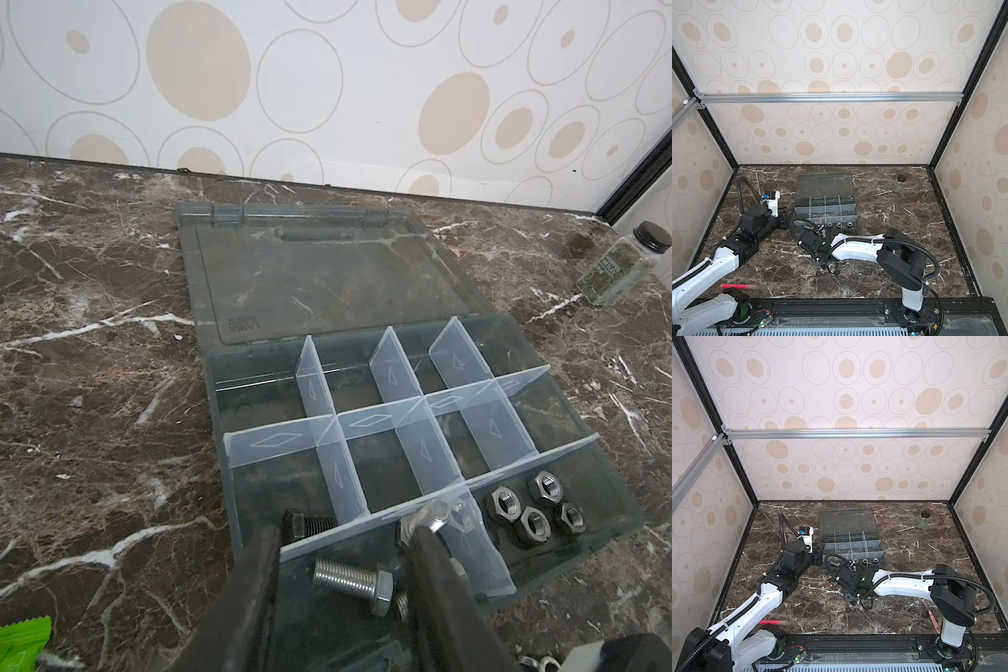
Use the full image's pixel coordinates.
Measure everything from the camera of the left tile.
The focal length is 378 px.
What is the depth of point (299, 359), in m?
0.305
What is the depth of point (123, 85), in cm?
40.0
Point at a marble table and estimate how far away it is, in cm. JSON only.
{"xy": [42, 349], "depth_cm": 28.3}
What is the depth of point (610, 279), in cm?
50.0
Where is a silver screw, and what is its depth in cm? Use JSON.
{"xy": [352, 581], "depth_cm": 23.5}
